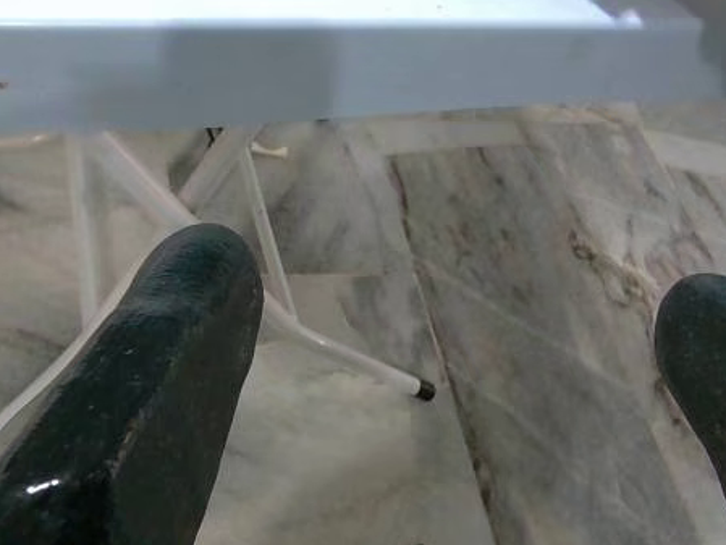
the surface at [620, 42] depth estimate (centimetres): 24.7
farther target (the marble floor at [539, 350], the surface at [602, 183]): surface at [602, 183]
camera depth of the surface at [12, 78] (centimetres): 19.2
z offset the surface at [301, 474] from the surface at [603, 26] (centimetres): 62.4
